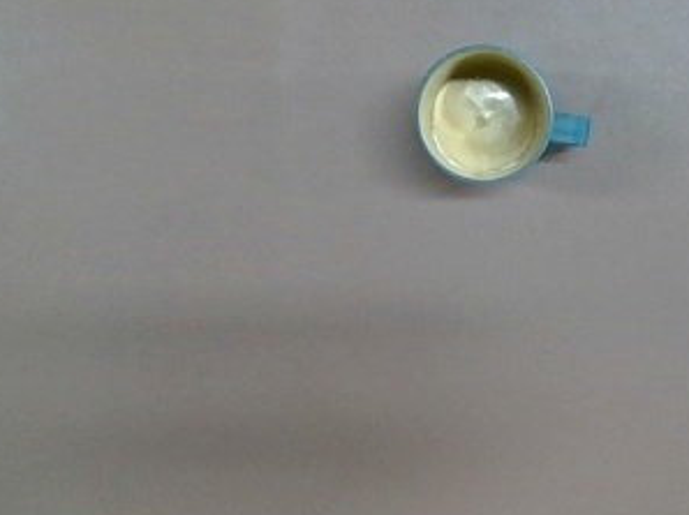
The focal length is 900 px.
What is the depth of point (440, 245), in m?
0.64
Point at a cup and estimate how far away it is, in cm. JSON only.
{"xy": [489, 114], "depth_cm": 61.0}
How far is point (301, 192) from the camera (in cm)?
63.6
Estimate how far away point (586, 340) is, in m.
0.65
